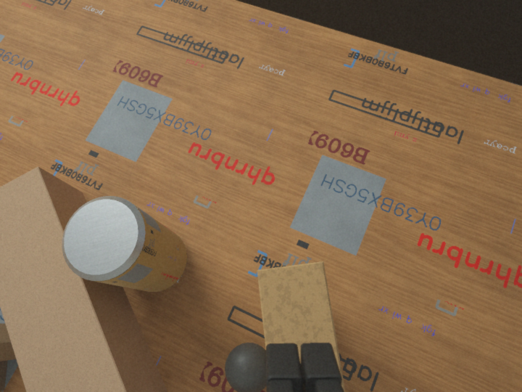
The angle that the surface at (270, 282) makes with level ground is 0 degrees.
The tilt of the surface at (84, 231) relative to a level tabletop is 0 degrees.
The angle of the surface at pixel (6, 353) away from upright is 0 degrees.
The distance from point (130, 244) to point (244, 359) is 140 mm.
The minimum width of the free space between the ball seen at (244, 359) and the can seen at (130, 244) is 88 mm.
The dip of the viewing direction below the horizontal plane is 71 degrees.
